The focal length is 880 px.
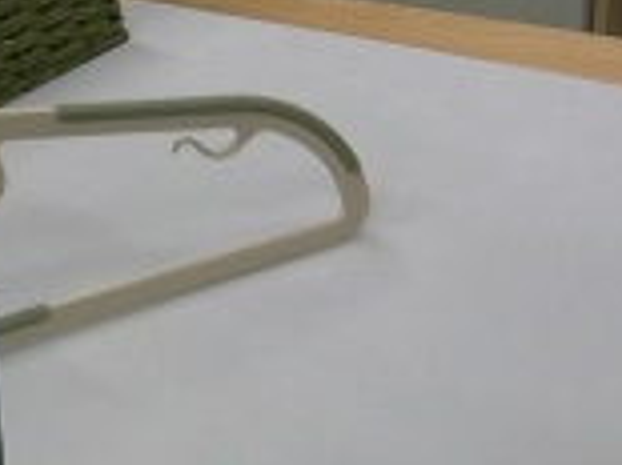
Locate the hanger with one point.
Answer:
[30,118]

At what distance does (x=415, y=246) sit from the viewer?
34.9cm

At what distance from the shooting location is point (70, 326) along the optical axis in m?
0.33

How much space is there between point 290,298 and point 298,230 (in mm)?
47

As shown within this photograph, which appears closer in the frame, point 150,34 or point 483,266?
point 483,266

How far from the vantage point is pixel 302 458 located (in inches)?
10.48

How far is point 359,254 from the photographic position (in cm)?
35.0

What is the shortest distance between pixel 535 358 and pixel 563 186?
107 millimetres

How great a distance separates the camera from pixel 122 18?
0.57 m

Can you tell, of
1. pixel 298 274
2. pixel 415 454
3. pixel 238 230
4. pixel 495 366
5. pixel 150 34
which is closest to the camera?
pixel 415 454

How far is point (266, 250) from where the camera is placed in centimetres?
35.1

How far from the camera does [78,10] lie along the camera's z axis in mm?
542

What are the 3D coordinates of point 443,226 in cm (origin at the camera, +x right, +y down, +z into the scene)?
(5.3, -0.2, 35.9)

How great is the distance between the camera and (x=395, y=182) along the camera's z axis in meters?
0.39

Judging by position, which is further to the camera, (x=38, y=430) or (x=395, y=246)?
(x=395, y=246)

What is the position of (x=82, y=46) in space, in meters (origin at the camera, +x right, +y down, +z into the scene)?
(-0.144, -0.117, 0.550)

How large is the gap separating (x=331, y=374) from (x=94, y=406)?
82 mm

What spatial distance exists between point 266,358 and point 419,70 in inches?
9.10
